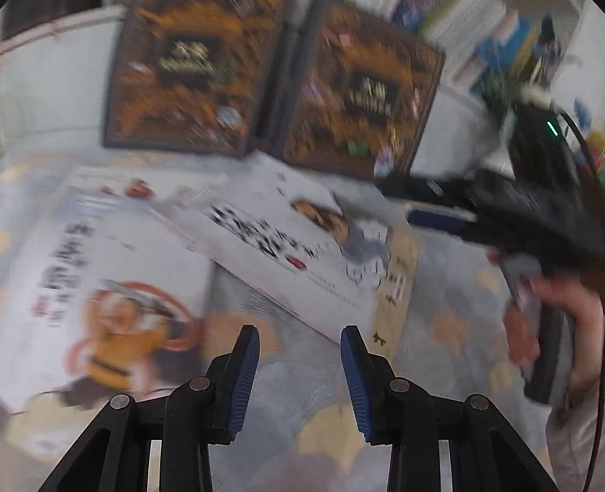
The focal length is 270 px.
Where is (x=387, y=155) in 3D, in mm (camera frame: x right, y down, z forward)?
(116, -126, 348)

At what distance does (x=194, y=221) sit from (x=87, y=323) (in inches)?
4.83

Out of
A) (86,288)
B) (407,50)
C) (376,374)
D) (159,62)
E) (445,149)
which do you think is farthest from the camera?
(445,149)

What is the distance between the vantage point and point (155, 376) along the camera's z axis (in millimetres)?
126

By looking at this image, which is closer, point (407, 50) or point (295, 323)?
point (295, 323)

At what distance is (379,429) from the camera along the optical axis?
6.0 cm

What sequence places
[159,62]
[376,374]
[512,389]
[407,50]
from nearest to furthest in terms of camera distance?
[376,374] < [512,389] < [159,62] < [407,50]

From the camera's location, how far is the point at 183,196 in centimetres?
23.8

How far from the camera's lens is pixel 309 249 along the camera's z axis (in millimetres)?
231

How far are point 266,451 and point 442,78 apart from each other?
1.635 ft

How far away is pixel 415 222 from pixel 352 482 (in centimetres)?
22.1

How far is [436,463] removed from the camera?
0.138ft

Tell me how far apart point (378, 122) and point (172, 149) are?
0.851ft

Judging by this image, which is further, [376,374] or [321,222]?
[321,222]

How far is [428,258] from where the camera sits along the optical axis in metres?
0.291

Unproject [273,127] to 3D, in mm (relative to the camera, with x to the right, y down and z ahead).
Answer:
(-33, -141, 302)

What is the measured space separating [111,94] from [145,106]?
0.174 feet

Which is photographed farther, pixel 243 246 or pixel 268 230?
pixel 268 230

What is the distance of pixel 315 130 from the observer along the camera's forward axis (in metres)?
0.311

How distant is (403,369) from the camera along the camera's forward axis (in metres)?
0.185

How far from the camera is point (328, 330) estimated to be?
0.190 m

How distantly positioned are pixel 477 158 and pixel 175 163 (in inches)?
20.54

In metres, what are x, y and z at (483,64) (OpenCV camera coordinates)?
(0.324, -0.330, 0.322)
